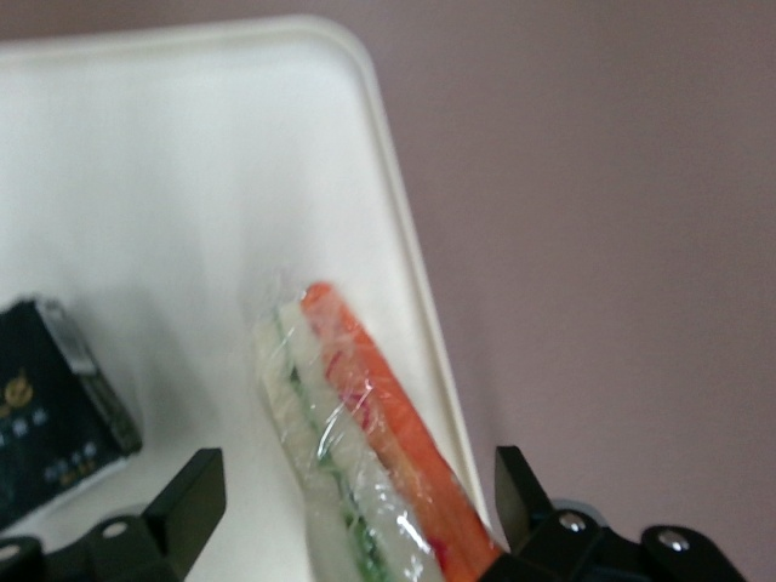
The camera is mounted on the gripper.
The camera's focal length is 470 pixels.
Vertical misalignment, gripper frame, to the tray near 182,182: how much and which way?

up: 3.8 inches

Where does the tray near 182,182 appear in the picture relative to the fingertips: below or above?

above

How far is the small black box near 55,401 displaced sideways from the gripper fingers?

left: 4.7 inches

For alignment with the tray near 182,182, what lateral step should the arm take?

left: 3.7 inches

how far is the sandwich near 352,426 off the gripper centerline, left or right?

left: 0.3 inches

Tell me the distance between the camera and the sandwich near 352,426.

7.5 inches

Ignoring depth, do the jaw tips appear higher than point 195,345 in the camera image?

no

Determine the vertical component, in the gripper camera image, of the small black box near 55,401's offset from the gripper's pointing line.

up: 0.3 inches

